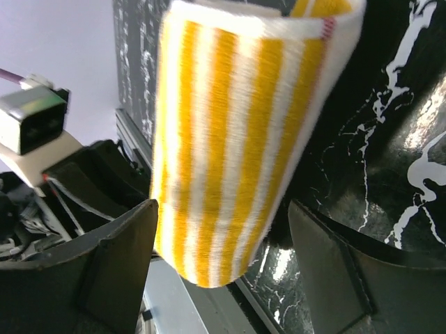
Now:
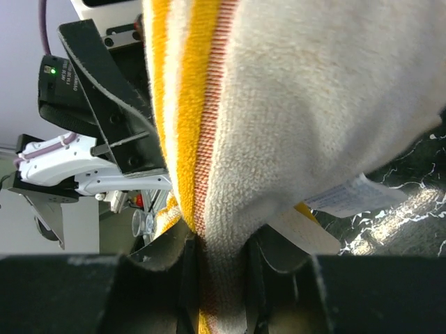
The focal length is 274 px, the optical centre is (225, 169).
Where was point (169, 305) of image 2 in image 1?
on the gripper
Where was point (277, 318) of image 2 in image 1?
on the gripper
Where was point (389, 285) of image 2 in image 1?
on the gripper
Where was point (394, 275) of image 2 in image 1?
on the gripper
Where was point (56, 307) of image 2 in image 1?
on the gripper
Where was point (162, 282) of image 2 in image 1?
on the gripper
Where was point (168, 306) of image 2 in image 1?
on the gripper
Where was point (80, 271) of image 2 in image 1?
on the gripper
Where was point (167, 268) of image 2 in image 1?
on the gripper
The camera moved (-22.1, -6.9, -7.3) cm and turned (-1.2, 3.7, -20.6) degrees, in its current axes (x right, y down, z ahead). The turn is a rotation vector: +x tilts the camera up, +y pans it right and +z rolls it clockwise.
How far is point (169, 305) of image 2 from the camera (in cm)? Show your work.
Match in image 1: it moves with the camera, so can't triangulate
Depth ≈ 5.8 cm
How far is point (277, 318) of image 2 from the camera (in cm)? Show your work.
Match in image 1: it moves with the camera, so can't triangulate
Depth ≈ 6.0 cm
